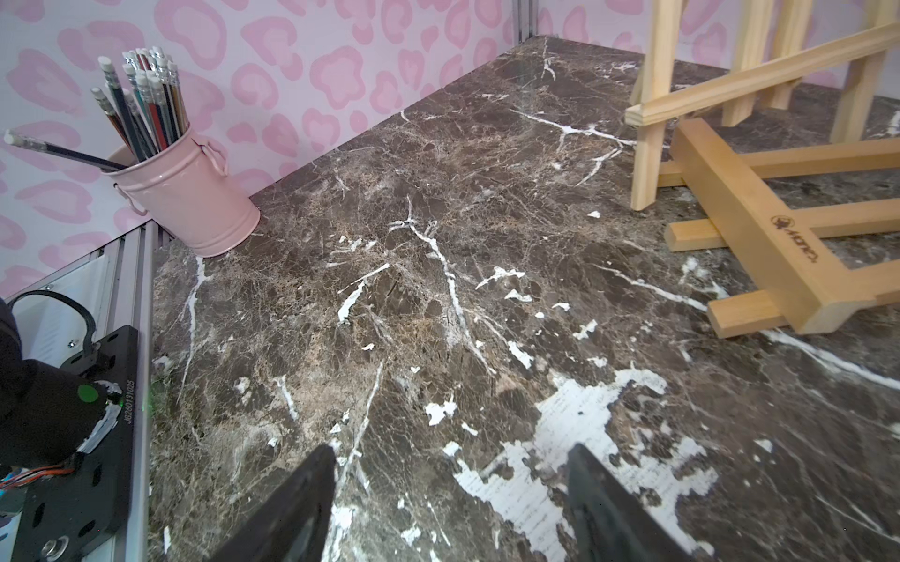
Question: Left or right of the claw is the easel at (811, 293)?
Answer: right

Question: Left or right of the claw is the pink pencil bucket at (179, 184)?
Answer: left

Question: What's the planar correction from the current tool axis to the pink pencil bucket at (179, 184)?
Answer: left by 27.9 centimeters, then up by 2.8 centimeters

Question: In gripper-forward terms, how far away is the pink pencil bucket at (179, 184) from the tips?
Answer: approx. 26.8 centimeters

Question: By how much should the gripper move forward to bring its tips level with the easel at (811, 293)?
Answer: approx. 8.2 centimeters

